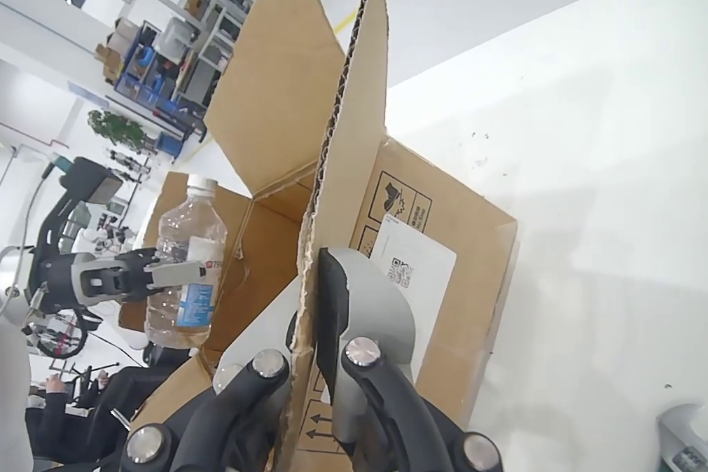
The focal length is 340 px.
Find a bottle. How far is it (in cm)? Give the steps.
Location: (190, 230)
Edge pixels: (174, 348), (200, 177)
Apparent size = √((200 - 174)² + (348 - 177)²) = 173 px
Physical size ≈ 18.2 cm
Depth = focal length · physical size / apparent size = 340 · 18.2 / 173 = 35.8 cm
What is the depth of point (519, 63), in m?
0.378
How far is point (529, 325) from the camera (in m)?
0.289
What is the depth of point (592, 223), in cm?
27.2
